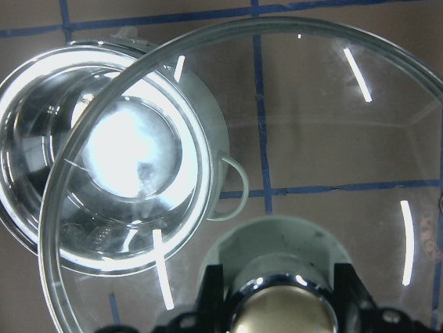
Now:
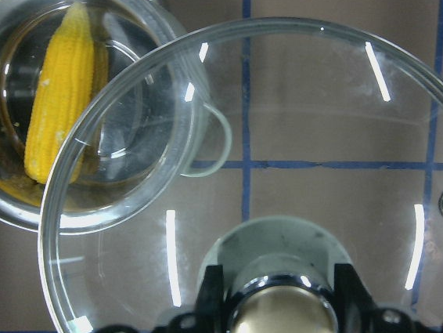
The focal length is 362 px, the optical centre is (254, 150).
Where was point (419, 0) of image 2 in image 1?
[424, 26]
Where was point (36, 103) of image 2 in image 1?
hidden
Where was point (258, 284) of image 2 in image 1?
moved
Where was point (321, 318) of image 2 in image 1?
moved
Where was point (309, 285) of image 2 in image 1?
moved
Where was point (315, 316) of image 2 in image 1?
moved
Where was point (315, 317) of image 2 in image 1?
moved
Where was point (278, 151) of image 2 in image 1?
[295, 178]
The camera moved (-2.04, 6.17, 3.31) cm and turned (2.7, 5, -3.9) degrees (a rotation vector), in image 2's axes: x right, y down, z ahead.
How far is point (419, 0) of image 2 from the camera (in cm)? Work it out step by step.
In image 1: (424, 26)
Lens distortion: small
Corrected for the turn = (424, 26) rotated by (-2.7, -5, 3.9) degrees = (392, 59)
Disparity in y = 59 − 0 = 59 px
Pixels from centre = 59 − 150 = -91 px
Depth = (focal length × move down − pixels from centre × move ahead) / disparity = (362 × 6.17 − (-91) × 3.31) / 59 = (2233.54 − (-301.21)) / 59 = 2534.75 / 59 = 43.0 cm
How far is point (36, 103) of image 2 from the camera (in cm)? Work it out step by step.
In image 1: hidden, so can't triangulate
Depth by eye ≈ 34.7 cm
